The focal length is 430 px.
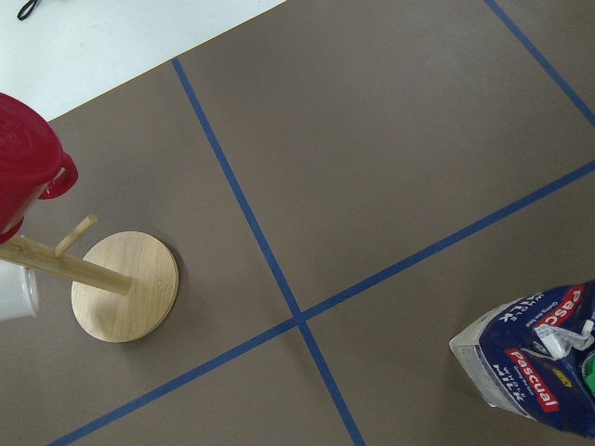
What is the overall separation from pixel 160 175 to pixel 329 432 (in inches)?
14.15

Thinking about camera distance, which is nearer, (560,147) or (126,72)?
(560,147)

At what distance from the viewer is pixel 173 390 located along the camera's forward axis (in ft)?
1.529

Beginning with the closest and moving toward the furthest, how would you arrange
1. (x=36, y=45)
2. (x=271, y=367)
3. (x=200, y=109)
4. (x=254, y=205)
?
(x=271, y=367)
(x=254, y=205)
(x=200, y=109)
(x=36, y=45)

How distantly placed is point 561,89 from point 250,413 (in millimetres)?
509

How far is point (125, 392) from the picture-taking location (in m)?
0.473

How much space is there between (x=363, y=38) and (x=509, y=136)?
0.222 meters

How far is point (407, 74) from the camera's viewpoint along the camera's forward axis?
0.541 meters

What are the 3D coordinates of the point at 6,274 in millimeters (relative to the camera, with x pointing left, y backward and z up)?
(251, -371, -42)

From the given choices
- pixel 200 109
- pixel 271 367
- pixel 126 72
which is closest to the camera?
pixel 271 367

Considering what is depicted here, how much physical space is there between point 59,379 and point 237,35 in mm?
487

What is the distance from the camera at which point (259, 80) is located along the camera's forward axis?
1.869 feet

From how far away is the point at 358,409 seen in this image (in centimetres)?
43.6

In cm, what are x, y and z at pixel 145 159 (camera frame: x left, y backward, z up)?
(19.7, -55.8, 8.5)

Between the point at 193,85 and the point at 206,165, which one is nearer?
the point at 206,165

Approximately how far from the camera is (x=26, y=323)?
0.513 m

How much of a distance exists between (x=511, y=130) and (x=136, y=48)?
60.2 cm

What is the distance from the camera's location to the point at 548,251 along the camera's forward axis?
455 millimetres

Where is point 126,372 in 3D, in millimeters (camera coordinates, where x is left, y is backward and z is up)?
(190, -479, -163)

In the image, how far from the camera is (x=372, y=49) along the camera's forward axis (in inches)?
22.04

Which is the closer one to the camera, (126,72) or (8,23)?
(126,72)

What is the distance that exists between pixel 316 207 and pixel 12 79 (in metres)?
0.617

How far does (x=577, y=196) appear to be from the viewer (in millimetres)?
468
